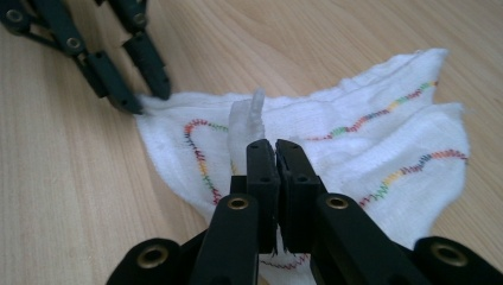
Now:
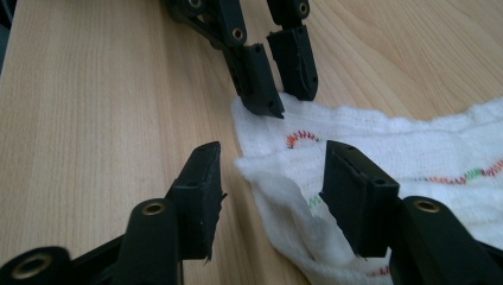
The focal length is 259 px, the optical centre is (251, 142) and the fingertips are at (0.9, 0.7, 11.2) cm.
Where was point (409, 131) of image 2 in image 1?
[287, 105]
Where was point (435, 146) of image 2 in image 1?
[308, 114]
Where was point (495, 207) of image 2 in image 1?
[349, 152]
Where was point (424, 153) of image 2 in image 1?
[298, 121]
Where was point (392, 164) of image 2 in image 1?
[272, 134]
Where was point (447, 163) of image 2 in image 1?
[317, 125]
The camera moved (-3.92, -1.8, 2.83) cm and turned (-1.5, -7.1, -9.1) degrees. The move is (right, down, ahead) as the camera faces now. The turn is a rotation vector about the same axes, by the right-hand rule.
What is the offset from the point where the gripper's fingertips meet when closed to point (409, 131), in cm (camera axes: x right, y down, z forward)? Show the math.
In image 1: (287, 105)
Lens distortion: small
Corrected for the turn = (287, 105) rotated by (1.5, 7.1, 9.1) degrees = (327, 106)
Disparity in x = 327 - 409 = -82 px
Pixels from centre = 327 - 251 = 76 px
Depth = (focal length * move right - pixels from centre * move ahead) / disparity = (259 * (-3.92) - 76 * 2.83) / (-82) = (-1015.28 - 215.08) / (-82) = -1230.36 / (-82) = 15.0 cm
Right of the camera ~ 9.3 cm
Down from the camera ~ -0.7 cm
Offset = (right, down, depth) - fingertips = (9.3, -0.7, 15.0) - (0.9, 0.7, 11.2) = (8.4, -1.4, 3.8) cm
Is that point where the fingertips would close? no
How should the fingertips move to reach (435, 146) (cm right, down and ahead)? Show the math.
In image 1: (308, 114)
Lens distortion: small
Corrected for the turn = (308, 114) rotated by (1.5, 7.1, 9.1) degrees = (347, 118)
Disparity in x = 347 - 435 = -88 px
Pixels from centre = 347 - 251 = 96 px
Depth = (focal length * move right - pixels from centre * move ahead) / disparity = (259 * (-3.92) - 96 * 2.83) / (-88) = (-1015.28 - 271.68) / (-88) = -1286.96 / (-88) = 14.6 cm
Right of the camera ~ 10.5 cm
Down from the camera ~ 0.2 cm
Offset = (right, down, depth) - fingertips = (10.5, 0.2, 14.6) - (0.9, 0.7, 11.2) = (9.6, -0.5, 3.4) cm
Is that point where the fingertips would close? no
